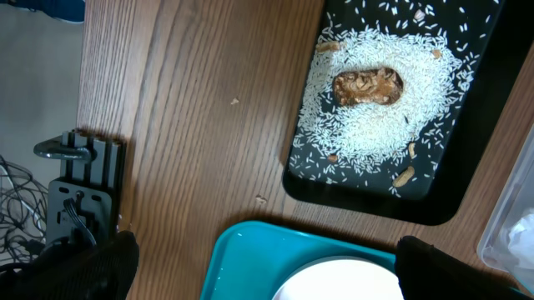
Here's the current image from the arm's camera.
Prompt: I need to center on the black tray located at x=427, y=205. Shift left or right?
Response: right

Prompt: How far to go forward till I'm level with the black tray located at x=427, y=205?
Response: 18.0cm

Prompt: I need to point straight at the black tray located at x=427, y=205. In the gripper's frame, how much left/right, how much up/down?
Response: right: 18.4cm, down: 12.0cm

